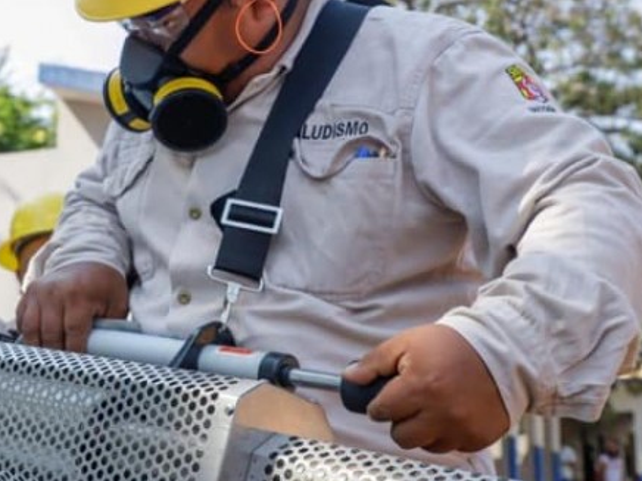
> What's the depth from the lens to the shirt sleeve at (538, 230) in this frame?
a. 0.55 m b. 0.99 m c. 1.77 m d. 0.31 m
c
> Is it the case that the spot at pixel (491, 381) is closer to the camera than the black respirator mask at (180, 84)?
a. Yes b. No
a
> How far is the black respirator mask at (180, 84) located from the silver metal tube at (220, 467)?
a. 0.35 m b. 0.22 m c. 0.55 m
c
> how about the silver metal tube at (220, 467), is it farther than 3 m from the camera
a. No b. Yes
a
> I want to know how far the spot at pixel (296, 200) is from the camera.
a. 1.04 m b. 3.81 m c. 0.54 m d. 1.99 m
d
